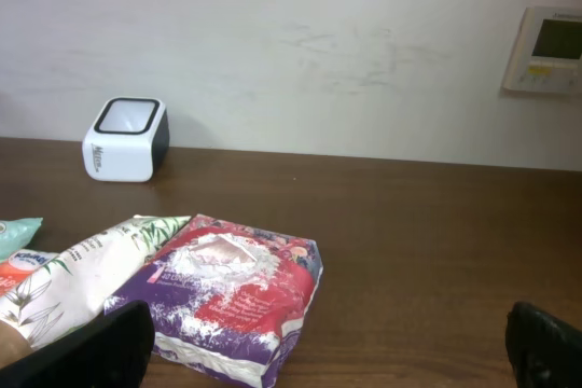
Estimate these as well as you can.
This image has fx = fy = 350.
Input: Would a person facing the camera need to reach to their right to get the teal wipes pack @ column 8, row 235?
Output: yes
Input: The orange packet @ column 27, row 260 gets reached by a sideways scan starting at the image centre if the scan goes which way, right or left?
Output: left
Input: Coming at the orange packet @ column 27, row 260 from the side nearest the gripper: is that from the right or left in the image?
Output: right
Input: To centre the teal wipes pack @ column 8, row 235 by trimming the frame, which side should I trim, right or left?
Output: right
